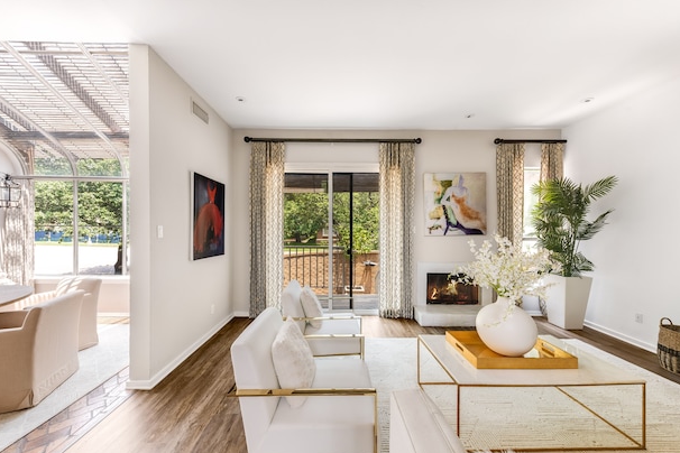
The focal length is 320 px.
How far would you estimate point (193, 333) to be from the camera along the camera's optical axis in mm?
3504

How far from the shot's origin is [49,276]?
474cm

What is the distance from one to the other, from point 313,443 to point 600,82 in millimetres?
4386

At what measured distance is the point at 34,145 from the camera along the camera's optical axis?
4647mm

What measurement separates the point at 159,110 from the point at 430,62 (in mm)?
2507

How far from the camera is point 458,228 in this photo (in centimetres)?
496

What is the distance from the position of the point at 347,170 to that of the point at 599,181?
335 cm

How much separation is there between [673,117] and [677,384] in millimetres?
2682

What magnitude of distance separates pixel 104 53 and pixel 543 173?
19.0 ft

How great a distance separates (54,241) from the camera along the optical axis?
15.7ft

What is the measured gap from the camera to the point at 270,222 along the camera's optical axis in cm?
483

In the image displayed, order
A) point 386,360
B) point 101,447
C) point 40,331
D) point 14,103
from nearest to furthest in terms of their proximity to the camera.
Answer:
point 101,447, point 40,331, point 386,360, point 14,103

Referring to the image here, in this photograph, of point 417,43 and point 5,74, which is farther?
point 5,74

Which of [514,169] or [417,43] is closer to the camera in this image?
[417,43]

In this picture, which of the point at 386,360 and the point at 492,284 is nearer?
the point at 492,284

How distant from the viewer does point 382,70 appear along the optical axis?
3140 millimetres

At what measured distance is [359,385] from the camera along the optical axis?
1817 millimetres

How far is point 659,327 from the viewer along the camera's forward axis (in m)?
3.43

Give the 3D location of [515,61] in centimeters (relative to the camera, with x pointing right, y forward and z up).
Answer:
(163, 301, 154)

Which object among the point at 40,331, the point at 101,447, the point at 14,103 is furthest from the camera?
the point at 14,103

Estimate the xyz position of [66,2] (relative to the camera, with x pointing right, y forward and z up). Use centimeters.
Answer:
(-189, 219, 155)

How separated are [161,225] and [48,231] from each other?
3.39 meters

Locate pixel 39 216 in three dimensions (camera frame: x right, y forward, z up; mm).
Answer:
(-4540, 4731, 141)
